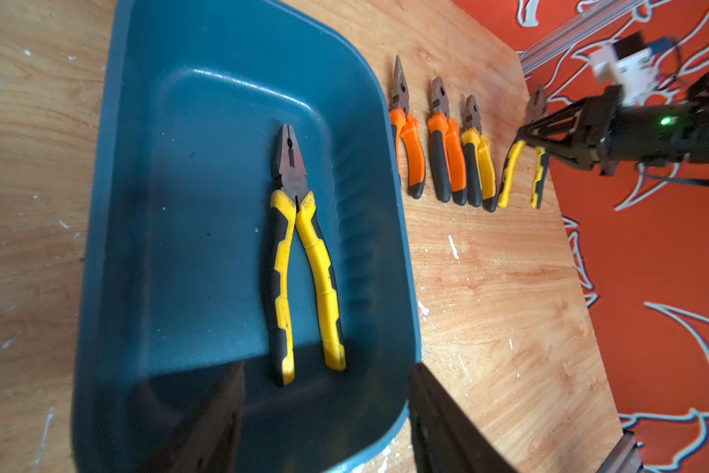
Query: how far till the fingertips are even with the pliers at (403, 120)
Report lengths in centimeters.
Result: roughly 24.7 cm
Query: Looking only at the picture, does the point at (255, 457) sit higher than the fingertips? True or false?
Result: false
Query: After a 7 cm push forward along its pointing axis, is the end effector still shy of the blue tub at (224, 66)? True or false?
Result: true
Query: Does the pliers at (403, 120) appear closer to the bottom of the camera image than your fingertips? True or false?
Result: false
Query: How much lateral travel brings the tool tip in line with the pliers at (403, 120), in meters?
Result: 0.089 m to the right
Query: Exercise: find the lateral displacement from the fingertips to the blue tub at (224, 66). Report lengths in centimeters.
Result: 7.1 cm to the left
